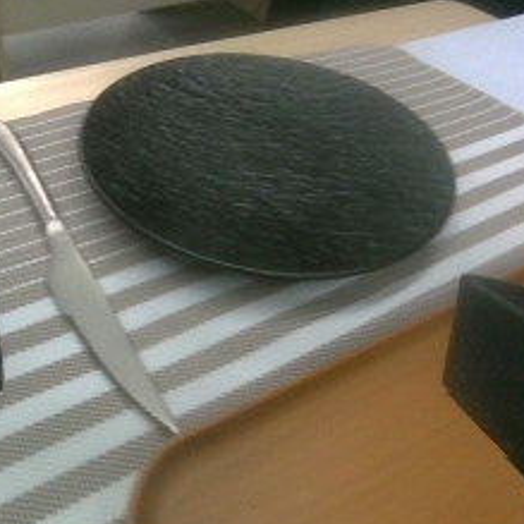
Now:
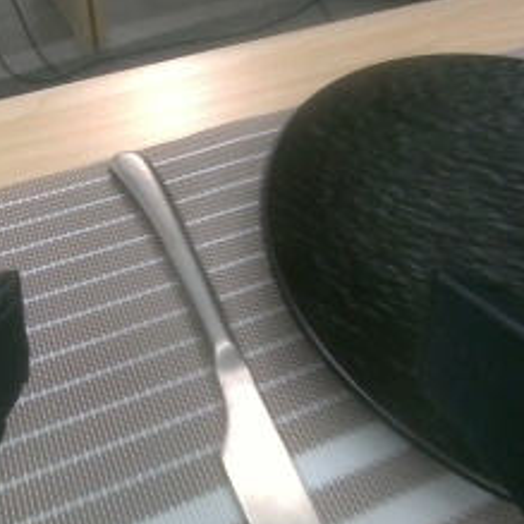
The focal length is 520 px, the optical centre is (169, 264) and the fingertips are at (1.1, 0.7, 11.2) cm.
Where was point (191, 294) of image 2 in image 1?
[33, 199]
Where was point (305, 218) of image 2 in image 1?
[110, 143]
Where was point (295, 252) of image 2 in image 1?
[100, 160]
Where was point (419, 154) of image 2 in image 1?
[197, 111]
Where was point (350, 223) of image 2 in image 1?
[144, 149]
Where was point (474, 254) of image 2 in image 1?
[228, 165]
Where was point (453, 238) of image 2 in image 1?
[215, 157]
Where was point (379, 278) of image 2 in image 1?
[159, 177]
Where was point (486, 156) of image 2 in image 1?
[243, 113]
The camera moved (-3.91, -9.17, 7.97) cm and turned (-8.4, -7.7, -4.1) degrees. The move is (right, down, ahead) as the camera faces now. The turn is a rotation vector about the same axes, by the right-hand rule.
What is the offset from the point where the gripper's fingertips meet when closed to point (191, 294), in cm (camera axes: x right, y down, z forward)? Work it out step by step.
In image 1: (33, 199)
Lens distortion: small
With the camera's turn undone = (33, 199) rotated by (8.4, 7.7, 4.1) degrees = (110, 115)
Parallax in y = 115 - 294 = -179 px
Pixels from centre = 115 - 264 = -149 px
Depth = (focal length × move down - pixels from centre × move ahead) / parallax = (520 × (-9.17) - (-149) × 7.97) / (-179) = (-4768.4 - (-1187.53)) / (-179) = -3580.87 / (-179) = 20.0 cm
Right of the camera = (x - centre x) × depth / focal length = (191 - 169) × 20.0 / 520 = 0.8 cm
Down from the camera = (y - centre y) × depth / focal length = (294 - 264) × 20.0 / 520 = 1.2 cm
Offset = (right, down, depth) - fingertips = (0.8, 1.2, 20.0) - (1.1, 0.7, 11.2) = (-0.3, 0.5, 8.8) cm
Is that point where the fingertips would close? no
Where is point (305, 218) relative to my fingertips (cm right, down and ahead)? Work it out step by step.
In image 1: (110, 143)
Lens distortion: small
With the camera's turn undone = (110, 143) rotated by (8.4, 7.7, 4.1) degrees = (191, 58)
Parallax in y = 58 - 218 = -160 px
Pixels from centre = 58 - 264 = -206 px
Depth = (focal length × move down - pixels from centre × move ahead) / parallax = (520 × (-9.17) - (-206) × 7.97) / (-160) = (-4768.4 - (-1641.82)) / (-160) = -3126.58 / (-160) = 19.5 cm
Right of the camera = (x - centre x) × depth / focal length = (305 - 169) × 19.5 / 520 = 5.1 cm
Down from the camera = (y - centre y) × depth / focal length = (218 - 264) × 19.5 / 520 = -1.7 cm
Offset = (right, down, depth) - fingertips = (5.1, -1.7, 19.5) - (1.1, 0.7, 11.2) = (4.0, -2.4, 8.3) cm
Is that point where the fingertips would close? no
